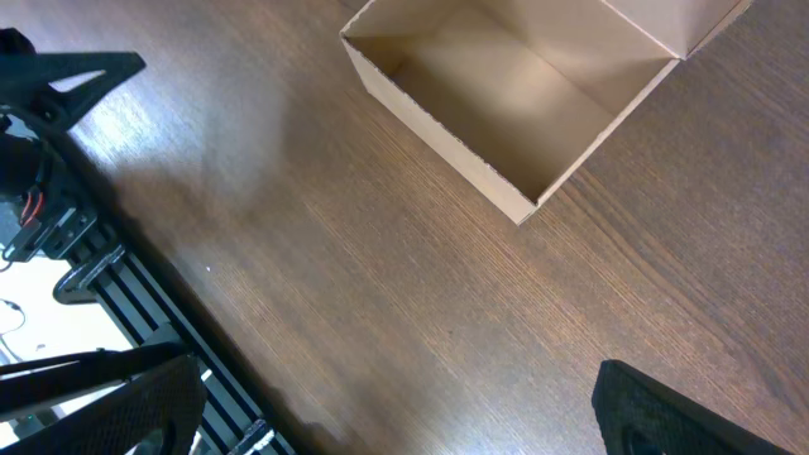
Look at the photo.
**Question:** Which direction along the image's vertical axis must the gripper shift to point at the box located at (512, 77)?
**Answer:** Up.

**Question:** left/right distance from the fingertips to the box
**Answer:** 102mm right.

**Question:** What is the remaining forward travel for the fingers to reach the box?
**Answer:** 334mm.

